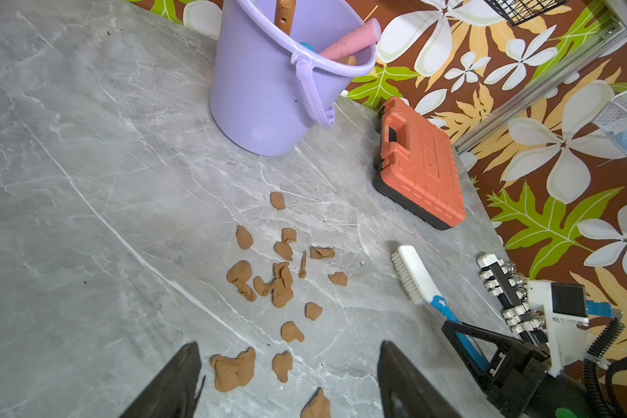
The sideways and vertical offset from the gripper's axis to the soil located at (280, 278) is 0.9 cm left and 12.9 cm down.
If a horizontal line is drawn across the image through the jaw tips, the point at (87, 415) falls below it.
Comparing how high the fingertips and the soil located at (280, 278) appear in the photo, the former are lower.
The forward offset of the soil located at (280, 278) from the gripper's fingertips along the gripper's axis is 19.2 cm.
